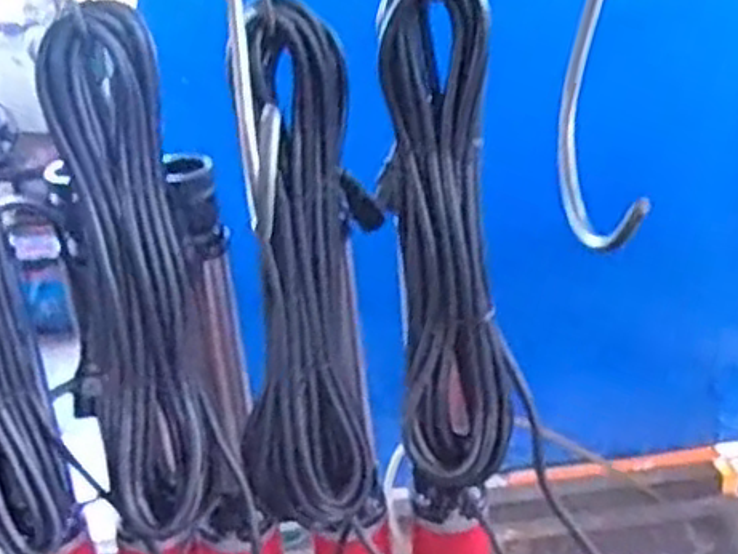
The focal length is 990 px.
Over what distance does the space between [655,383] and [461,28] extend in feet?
6.394

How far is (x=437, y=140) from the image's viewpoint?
61.4cm

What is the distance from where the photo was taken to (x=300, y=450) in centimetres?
66.4

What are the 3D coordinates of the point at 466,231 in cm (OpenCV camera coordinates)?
(6.3, -2.9, 63.5)

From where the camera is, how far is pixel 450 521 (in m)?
0.938

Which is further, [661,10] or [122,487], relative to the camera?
[661,10]

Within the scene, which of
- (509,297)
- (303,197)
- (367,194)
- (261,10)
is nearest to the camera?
(261,10)

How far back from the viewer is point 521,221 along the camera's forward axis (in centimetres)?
209.2

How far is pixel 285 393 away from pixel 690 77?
206.6cm

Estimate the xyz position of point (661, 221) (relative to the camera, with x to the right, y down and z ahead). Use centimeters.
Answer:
(71.0, -13.4, 239.9)

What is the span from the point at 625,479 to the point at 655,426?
4.050ft

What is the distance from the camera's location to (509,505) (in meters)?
1.148

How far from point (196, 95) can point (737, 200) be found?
186.3 centimetres

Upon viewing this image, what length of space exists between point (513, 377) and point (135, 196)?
11.06 inches

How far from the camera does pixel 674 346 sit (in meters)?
2.320

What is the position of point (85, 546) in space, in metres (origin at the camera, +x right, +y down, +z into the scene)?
(-0.275, 0.262, 0.962)

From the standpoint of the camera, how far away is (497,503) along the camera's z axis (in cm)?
114.5

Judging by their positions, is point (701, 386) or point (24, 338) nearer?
point (24, 338)

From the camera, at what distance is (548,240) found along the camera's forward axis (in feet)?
6.984

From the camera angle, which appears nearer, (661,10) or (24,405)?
(24,405)

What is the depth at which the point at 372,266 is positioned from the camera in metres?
0.831

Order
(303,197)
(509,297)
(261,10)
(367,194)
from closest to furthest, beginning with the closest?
1. (261,10)
2. (303,197)
3. (367,194)
4. (509,297)

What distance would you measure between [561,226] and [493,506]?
3.572 feet
